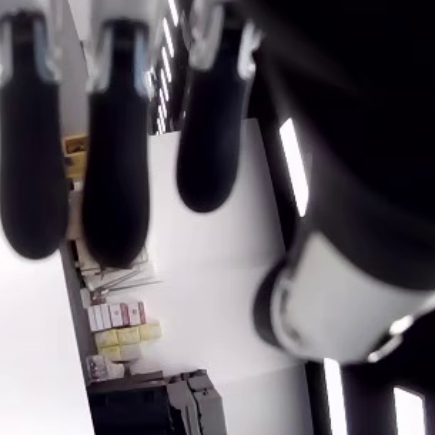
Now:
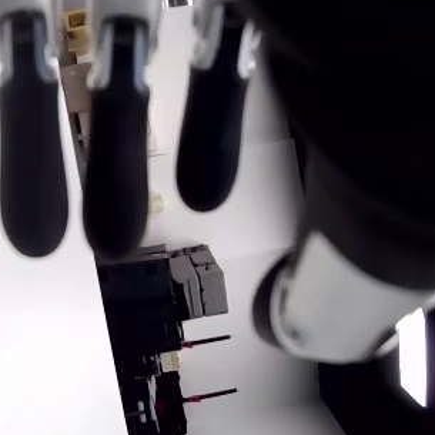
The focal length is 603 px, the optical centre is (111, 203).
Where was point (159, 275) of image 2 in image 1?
[156, 402]
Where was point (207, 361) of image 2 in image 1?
out of view
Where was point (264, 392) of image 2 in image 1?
out of view
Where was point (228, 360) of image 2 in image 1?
out of view
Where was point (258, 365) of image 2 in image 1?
out of view
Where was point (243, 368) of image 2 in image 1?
out of view
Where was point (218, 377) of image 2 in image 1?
out of view
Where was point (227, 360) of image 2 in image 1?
out of view
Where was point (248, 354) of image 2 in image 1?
out of view
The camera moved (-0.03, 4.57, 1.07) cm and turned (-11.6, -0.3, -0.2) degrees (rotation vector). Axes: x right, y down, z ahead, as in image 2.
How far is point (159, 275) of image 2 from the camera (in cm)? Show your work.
Match in image 1: (156, 402)
Lens distortion: too large to triangulate
Estimated depth ≈ 422.9 cm
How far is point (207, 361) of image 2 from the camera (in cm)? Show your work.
Match in image 1: out of view, so can't triangulate
Estimated depth ≈ 555.3 cm
